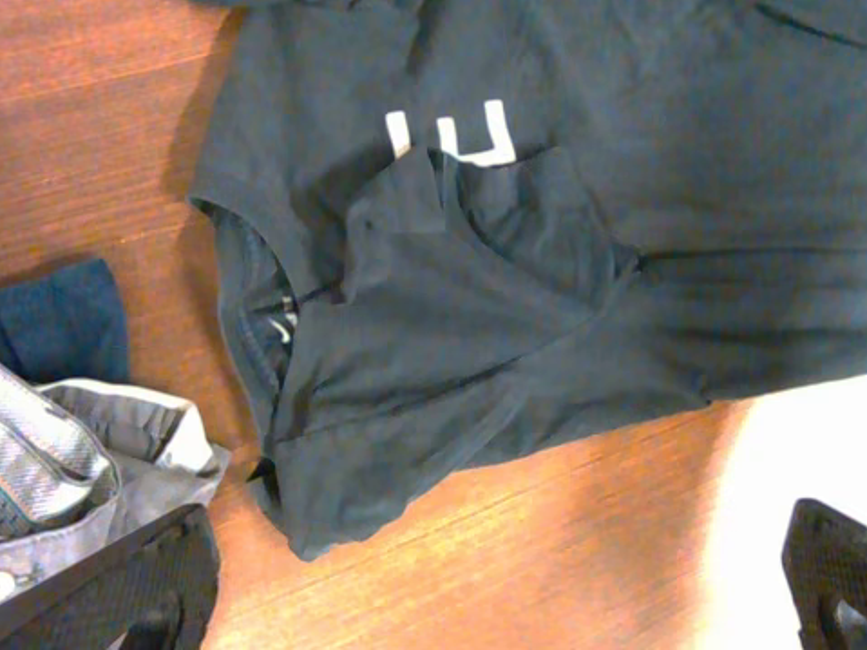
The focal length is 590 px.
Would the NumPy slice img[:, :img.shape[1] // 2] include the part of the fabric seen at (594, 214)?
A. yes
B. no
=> B. no
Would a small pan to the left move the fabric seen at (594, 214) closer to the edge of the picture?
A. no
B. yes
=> B. yes
